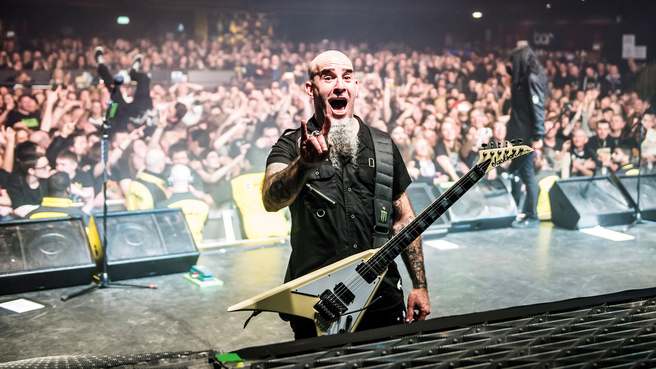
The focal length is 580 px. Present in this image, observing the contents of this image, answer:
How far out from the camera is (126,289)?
17.5 feet

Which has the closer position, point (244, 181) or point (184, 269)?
point (184, 269)

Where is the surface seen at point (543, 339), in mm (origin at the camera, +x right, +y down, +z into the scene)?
(438, 315, 1172)

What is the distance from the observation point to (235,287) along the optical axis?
5413mm

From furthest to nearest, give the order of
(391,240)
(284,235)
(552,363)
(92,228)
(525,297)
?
(284,235), (92,228), (525,297), (391,240), (552,363)

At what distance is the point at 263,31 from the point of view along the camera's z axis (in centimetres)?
751

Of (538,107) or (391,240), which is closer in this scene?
(391,240)

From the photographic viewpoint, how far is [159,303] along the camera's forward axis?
16.2 feet

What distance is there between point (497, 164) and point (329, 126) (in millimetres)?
781

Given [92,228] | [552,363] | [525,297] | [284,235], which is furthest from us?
[284,235]

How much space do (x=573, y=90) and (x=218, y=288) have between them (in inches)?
250

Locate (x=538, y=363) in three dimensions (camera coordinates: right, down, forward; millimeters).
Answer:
(383, 326, 1050)

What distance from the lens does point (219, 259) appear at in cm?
654

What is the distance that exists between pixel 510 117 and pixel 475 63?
0.95 meters

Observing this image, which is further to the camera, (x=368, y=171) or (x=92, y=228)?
(x=92, y=228)

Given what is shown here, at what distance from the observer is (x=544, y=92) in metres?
8.42

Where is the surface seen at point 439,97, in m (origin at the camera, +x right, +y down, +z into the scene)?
(1.60, -1.25, 8.30)

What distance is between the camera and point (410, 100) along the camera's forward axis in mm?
8179

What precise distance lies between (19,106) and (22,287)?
2.33 metres

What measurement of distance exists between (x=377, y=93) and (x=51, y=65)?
13.4 feet

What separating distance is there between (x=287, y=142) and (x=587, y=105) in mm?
7782

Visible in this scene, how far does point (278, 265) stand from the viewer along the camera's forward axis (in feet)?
20.4

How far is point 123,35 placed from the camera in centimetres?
693
